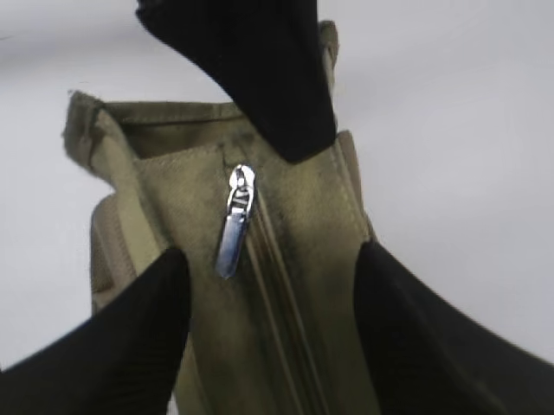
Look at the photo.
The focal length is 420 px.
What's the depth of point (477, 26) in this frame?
Approximately 17.1 inches.

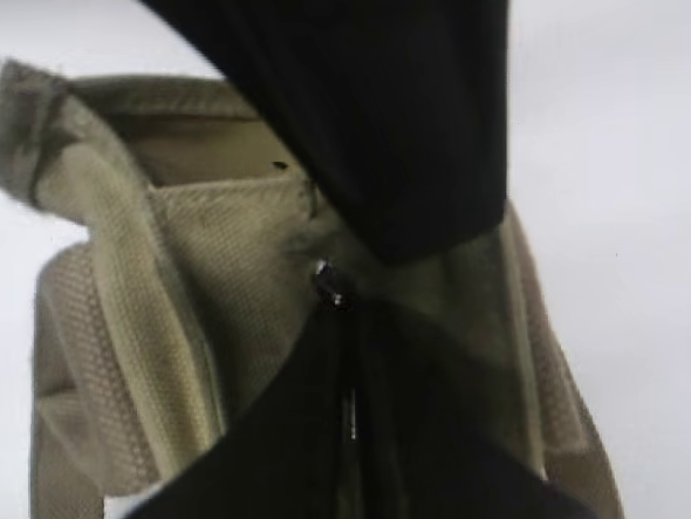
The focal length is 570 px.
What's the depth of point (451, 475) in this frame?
Approximately 2.6 inches.

